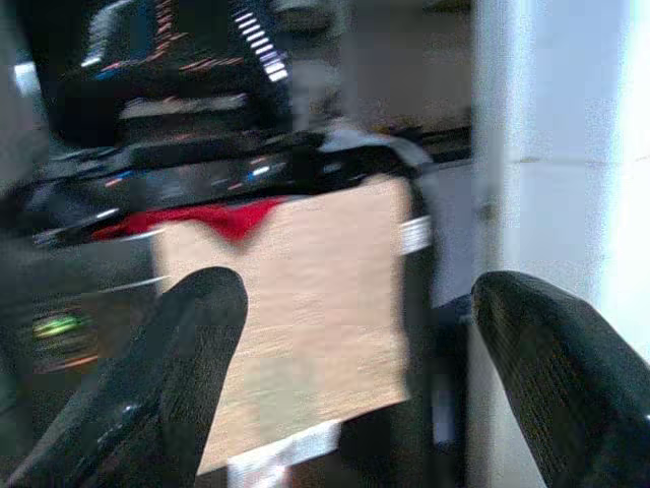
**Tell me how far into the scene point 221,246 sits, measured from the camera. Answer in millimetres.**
~394 millimetres

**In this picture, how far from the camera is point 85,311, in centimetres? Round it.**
~37 centimetres

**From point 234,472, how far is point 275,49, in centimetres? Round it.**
~63 centimetres

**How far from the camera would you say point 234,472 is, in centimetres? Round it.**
~46 centimetres

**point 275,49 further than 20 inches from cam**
yes

